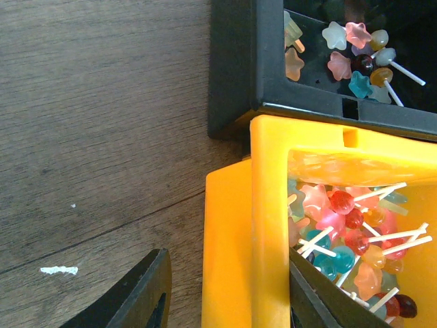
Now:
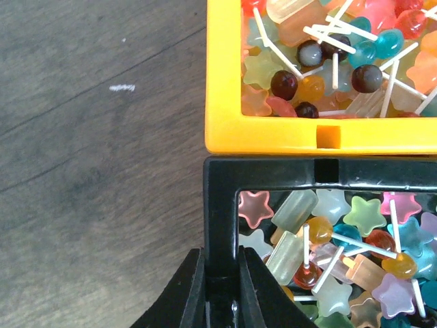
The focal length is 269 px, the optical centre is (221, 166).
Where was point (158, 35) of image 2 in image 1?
[120, 205]
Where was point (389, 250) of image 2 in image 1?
out of view
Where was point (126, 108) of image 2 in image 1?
[60, 300]
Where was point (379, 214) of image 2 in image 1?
out of view
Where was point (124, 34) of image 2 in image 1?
[75, 198]
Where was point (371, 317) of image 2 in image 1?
out of view
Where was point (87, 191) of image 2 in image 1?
out of view
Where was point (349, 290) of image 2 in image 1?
out of view
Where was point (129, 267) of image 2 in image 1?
out of view
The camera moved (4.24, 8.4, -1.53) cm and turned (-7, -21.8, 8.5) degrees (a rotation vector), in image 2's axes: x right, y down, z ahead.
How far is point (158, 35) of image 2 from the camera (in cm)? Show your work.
In image 1: (120, 205)
Lens distortion: small
Without the rotation = (120, 205) rotated by (7, 21.8, -8.5) degrees = (231, 176)
Parallax in y = 176 − 35 = 141 px
Pixels from centre = 176 − 166 = 10 px
Depth = (focal length × move down − pixels from centre × move ahead) ÷ parallax = (269 × 8.4 − 10 × (-1.53)) ÷ 141 = (2259.6 − (-15.3)) ÷ 141 = 2274.9 ÷ 141 = 16.1 cm
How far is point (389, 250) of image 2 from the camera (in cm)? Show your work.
In image 1: out of view, so can't triangulate
Depth ≈ 13.6 cm
